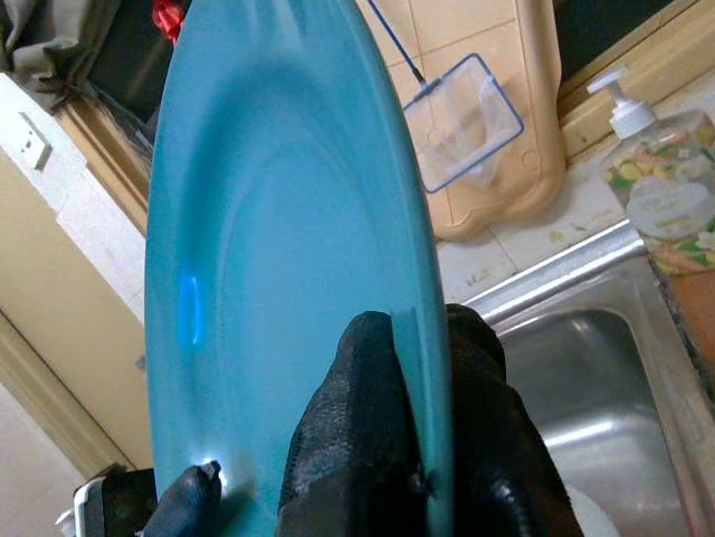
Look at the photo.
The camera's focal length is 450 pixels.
Give the depth of point column 649, row 148 relative to the camera. (Unit: inches) Leave out the unit.
13.7

Is point column 539, row 355 out past 15 inches from the camera? (yes/no)
yes

Estimate how far from the lens point column 679, row 248 is. (Unit: inches) Leave out the unit.
14.7

From where this photo was taken, how far away is point column 218, row 246 in inches? Leave out the unit.
7.9

